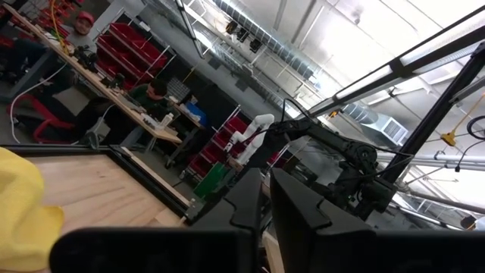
Input: How much up or down, in tool terms, separates the jaws' aim from the yellow cloth near x=19, y=242? (in mm) No need to be exact.
Output: 149 down
Input: How far must the end effector move forward until its tips are level with the yellow cloth near x=19, y=242? (in mm) No need to be exact. Just the number.
Output: 122
Input: The yellow cloth near x=19, y=242, left of the hand or right of it?
Output: left
